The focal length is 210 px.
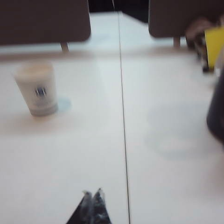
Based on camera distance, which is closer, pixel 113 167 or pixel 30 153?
pixel 113 167

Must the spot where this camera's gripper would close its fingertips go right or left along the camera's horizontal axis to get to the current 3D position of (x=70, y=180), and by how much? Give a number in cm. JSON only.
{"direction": "left", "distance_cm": 4.7}

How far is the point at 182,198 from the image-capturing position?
253mm

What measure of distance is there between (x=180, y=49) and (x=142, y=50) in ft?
0.423

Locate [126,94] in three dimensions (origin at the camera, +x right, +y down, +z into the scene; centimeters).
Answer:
(3.2, -4.1, 47.7)

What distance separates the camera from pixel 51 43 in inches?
29.30

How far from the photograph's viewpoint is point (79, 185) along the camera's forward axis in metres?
0.277

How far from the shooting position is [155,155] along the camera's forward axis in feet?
1.031

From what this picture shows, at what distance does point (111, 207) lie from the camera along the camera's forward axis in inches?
9.80

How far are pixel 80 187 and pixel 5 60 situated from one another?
0.611 m

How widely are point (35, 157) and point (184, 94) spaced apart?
32.6cm

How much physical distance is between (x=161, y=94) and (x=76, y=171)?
0.263m

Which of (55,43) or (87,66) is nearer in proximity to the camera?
(87,66)

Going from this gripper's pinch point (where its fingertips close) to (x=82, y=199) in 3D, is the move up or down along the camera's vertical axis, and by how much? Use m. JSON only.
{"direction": "down", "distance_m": 0.069}

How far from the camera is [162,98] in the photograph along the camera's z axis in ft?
1.480

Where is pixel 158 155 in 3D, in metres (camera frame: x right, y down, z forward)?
(0.069, 0.064, 0.314)

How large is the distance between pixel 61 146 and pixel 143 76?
0.303 metres

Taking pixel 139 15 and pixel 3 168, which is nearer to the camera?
pixel 3 168

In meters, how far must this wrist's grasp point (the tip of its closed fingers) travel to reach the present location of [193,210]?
0.191

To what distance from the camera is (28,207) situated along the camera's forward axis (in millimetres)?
256

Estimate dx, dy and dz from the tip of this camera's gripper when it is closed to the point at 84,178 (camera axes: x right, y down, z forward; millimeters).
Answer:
(-29, 52, 190)

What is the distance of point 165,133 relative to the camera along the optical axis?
0.356 m

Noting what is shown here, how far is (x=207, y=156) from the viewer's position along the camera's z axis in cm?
30.7

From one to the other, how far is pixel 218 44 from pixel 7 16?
642 mm

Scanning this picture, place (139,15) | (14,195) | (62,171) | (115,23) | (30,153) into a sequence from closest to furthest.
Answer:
1. (14,195)
2. (62,171)
3. (30,153)
4. (115,23)
5. (139,15)

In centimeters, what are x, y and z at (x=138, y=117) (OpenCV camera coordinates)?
(4.9, 1.1, 39.6)

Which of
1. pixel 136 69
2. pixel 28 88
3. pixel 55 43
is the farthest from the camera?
pixel 55 43
